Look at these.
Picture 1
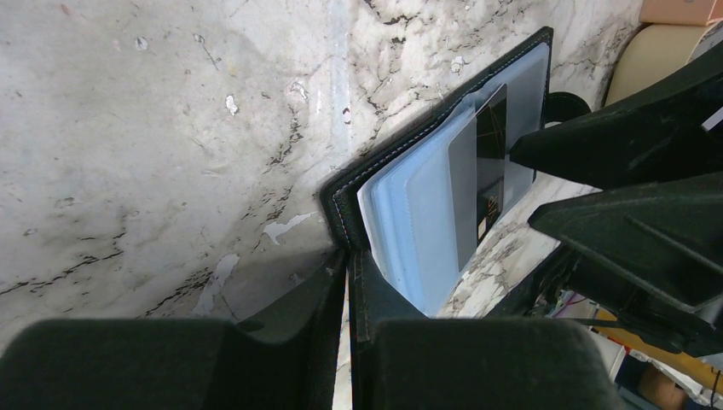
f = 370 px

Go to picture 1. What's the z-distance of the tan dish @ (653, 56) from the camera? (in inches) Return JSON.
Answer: {"value_in": 10.8}
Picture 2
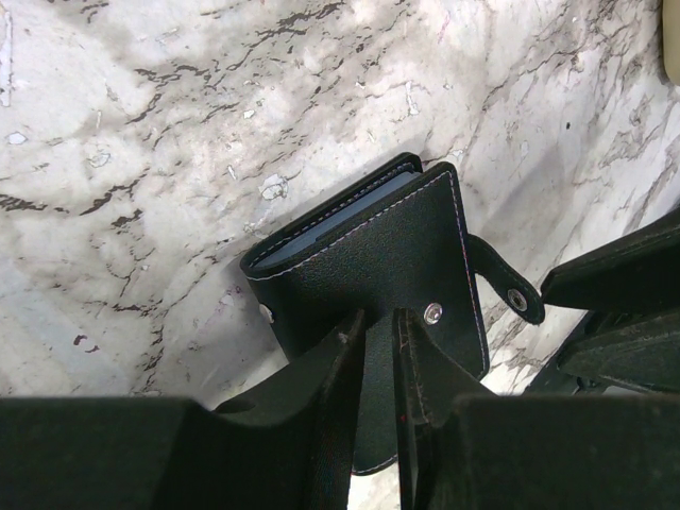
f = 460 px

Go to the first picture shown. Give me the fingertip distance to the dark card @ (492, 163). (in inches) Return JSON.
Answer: {"value_in": 3.6}
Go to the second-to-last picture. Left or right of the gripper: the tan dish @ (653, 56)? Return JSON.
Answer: {"value": "right"}
